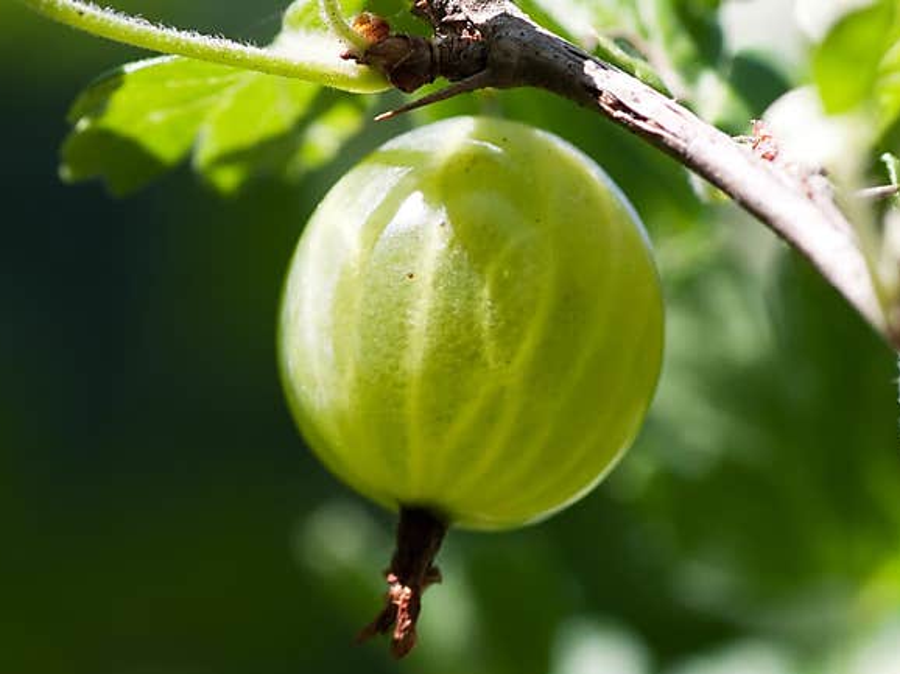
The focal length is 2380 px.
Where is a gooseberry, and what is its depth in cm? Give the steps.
Position in the image: (471, 322)
Opposite edges: (428, 579), (494, 122)
Span in pixels = √((494 − 428)² + (579 − 122)²) = 462 px
Actual span ≈ 2.1 cm
Distance from the camera = focal length × actual span / span in pixels = 2380 × 2.1 / 462 = 10.8 cm
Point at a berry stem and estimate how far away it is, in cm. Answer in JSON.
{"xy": [408, 578], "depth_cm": 11.3}
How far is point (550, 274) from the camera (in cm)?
10.7
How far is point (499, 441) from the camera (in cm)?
11.0
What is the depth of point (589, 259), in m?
0.108
